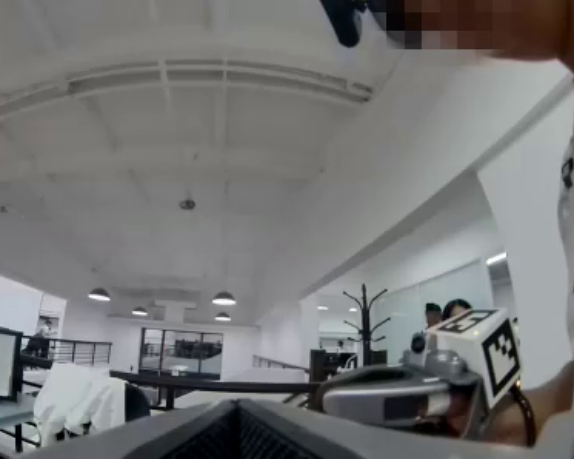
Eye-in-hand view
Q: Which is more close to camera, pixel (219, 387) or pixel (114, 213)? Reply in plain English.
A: Comparing how far pixel (219, 387) and pixel (114, 213) are from the camera, the nearer is pixel (219, 387).
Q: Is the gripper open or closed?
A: It's not clear from this view whether the gripper is open or closed.
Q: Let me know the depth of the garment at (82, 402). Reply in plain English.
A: The distance from the camera to the garment at (82, 402) is 1.1 feet.
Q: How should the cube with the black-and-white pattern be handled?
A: Gently, without covering or scratching its markings.
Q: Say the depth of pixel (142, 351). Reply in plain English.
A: The camera sees pixel (142, 351) at a depth of 18.1 feet.
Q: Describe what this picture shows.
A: A tilted wide-angle view of a bright white room with hanging lamps, dark railings, a coat rack, people in the background and a black-and-white marker cube near the camera.
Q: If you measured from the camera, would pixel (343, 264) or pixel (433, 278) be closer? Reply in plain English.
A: Of pixel (343, 264) and pixel (433, 278), the one in front from the camera's view is pixel (343, 264).
